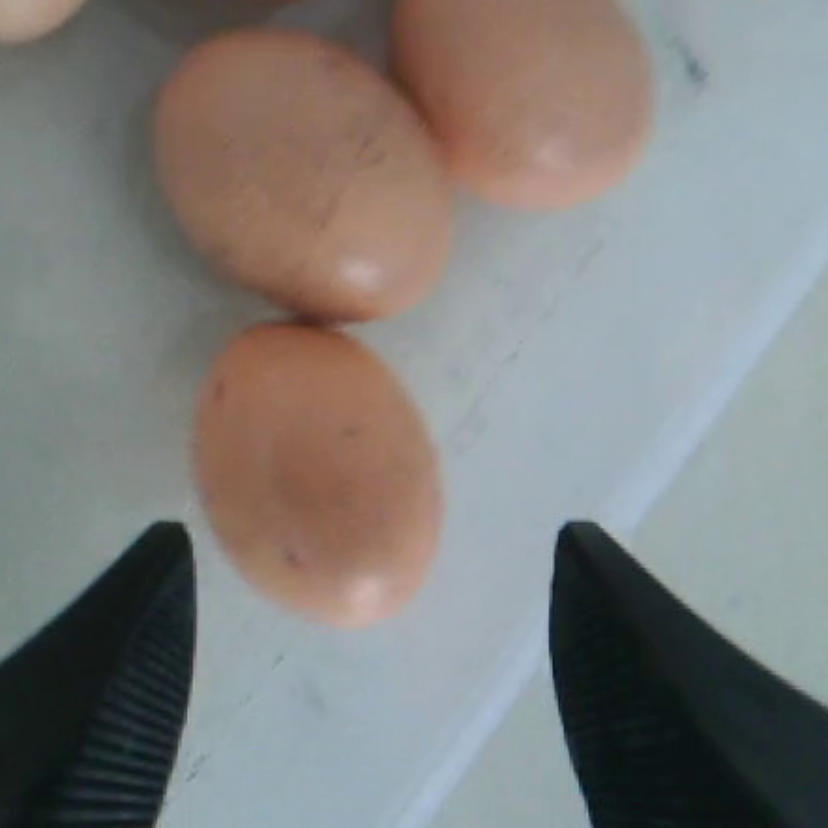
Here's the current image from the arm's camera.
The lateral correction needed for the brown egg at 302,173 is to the left.
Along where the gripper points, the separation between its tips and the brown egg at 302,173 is 0.051 meters.
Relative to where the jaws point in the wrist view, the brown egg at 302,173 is 0.045 meters up.
